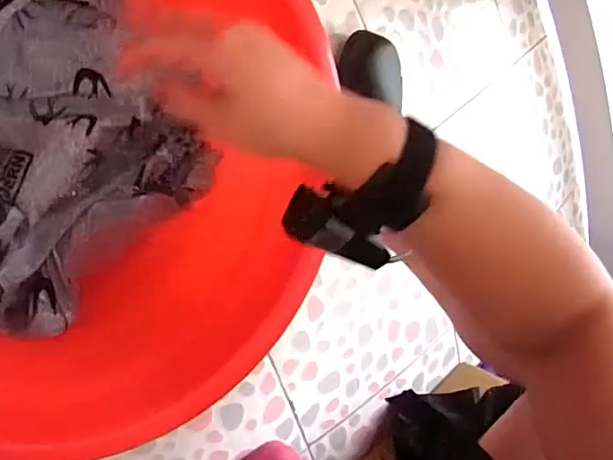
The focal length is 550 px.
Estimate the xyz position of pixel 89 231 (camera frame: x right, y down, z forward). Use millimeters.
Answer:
(-192, 2, 462)

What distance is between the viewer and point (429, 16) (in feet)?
2.423

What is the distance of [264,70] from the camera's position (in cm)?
28.0

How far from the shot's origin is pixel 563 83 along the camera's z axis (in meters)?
0.968

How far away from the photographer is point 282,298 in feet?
1.483

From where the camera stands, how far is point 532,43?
2.954ft

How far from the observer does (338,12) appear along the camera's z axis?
643 millimetres

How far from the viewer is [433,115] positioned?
2.495 ft

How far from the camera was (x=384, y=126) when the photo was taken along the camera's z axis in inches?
11.51

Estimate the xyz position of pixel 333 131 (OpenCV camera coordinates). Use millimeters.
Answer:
(15, -51, 289)

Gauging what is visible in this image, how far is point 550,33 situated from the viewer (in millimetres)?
930
